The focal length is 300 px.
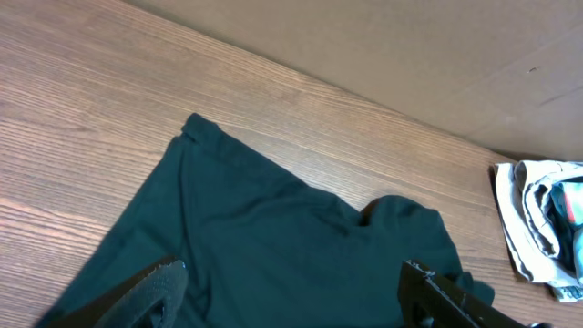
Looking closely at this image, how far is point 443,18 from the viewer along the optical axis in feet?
1.37

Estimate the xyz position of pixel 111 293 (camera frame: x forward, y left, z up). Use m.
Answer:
(0.066, 0.041, -0.029)

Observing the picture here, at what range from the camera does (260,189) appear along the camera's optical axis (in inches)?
18.64

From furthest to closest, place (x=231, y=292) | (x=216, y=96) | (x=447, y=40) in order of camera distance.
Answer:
(x=216, y=96)
(x=447, y=40)
(x=231, y=292)

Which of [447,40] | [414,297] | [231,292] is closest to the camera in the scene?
[414,297]

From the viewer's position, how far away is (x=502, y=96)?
1.745 feet

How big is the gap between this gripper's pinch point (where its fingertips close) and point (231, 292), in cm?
34.7

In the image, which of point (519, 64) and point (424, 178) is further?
point (424, 178)

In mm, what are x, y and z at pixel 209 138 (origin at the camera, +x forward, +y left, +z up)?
(462, 130, 42)

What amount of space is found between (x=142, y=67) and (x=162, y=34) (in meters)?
0.08

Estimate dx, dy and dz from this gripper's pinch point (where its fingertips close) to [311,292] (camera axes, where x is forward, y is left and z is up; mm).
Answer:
(341, -28, -155)

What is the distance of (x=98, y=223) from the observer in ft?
1.25

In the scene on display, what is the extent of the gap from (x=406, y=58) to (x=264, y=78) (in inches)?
10.06

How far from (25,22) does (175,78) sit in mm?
229

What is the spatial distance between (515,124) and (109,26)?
788 millimetres

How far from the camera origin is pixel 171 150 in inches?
17.62

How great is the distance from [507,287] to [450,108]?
363 mm

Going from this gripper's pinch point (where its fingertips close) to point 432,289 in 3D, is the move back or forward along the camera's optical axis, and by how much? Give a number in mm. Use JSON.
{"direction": "back", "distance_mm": 21}

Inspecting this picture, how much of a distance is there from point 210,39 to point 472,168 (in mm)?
616

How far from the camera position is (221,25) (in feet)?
1.72

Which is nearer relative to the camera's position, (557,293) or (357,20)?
(357,20)

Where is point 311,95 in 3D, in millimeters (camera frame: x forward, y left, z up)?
(586, -38, 138)

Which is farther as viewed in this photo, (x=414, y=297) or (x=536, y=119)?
(x=536, y=119)

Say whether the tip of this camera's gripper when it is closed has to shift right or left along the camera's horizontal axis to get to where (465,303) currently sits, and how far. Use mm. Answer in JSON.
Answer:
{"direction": "right", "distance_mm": 39}

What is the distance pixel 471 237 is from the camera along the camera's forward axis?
0.58 meters

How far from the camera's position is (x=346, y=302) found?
448 mm

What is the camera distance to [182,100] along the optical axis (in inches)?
19.26
